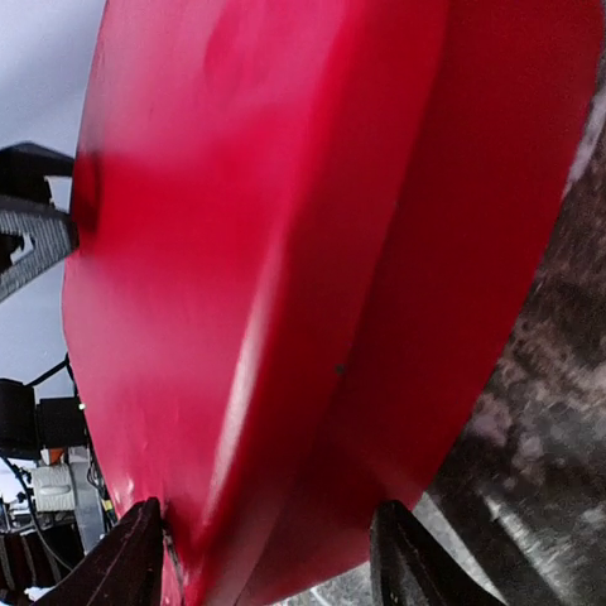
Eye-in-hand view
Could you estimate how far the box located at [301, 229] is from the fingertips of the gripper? 3.0 inches
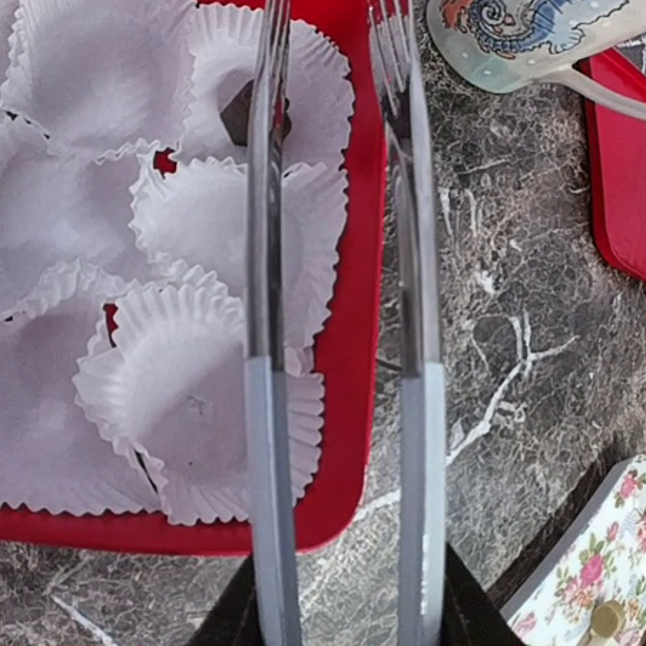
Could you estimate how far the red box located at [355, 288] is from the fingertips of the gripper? 3.3 inches
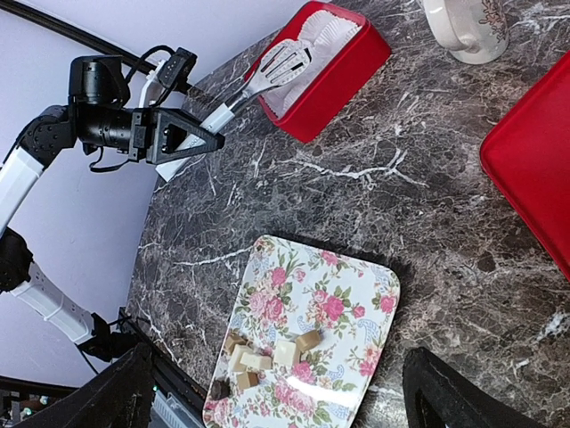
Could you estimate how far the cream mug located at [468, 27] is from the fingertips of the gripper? 11.8 inches
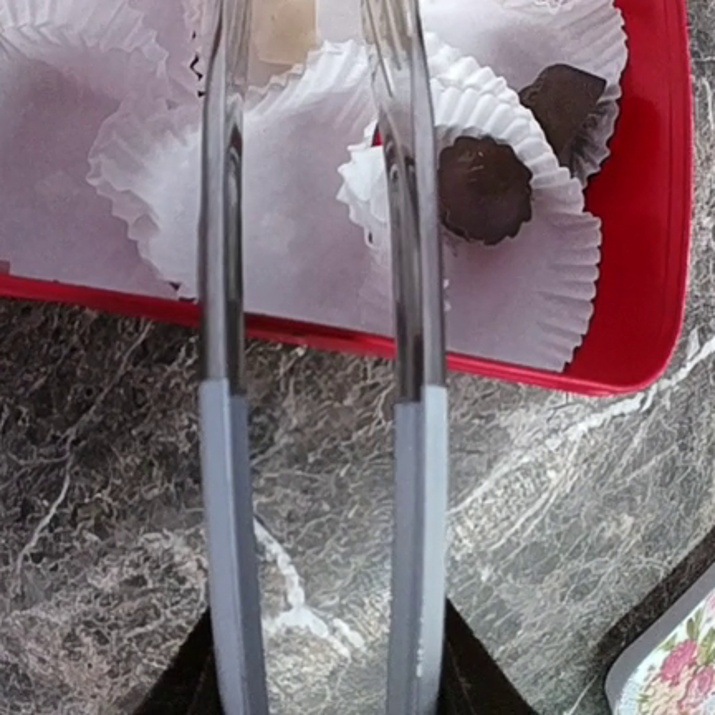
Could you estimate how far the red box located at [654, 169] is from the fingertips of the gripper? 5.2 inches
